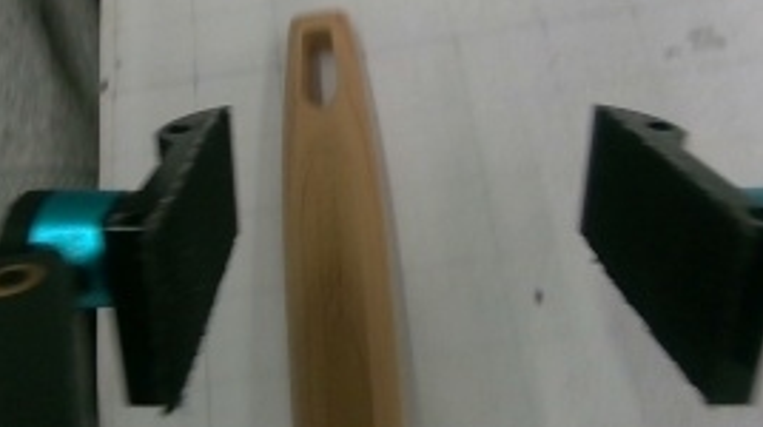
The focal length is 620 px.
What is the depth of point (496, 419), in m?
0.135
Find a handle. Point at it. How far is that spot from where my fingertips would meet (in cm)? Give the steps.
Where the fingertips would meet: at (395, 163), depth ≈ 11.2 cm
Handle: at (343, 257), depth ≈ 14.1 cm
Ahead = object depth - fingertip depth = 14.1 - 11.2 = 2.9 cm
Right of the fingertips ≈ -1.0 cm
Down from the fingertips ≈ 2.3 cm
Straight-line distance = √(ahead² + right² + down²) = √(2.9² + (-1.0)² + 2.3²) = 3.8 cm
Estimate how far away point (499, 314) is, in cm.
14.3
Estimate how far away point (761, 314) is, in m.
0.067
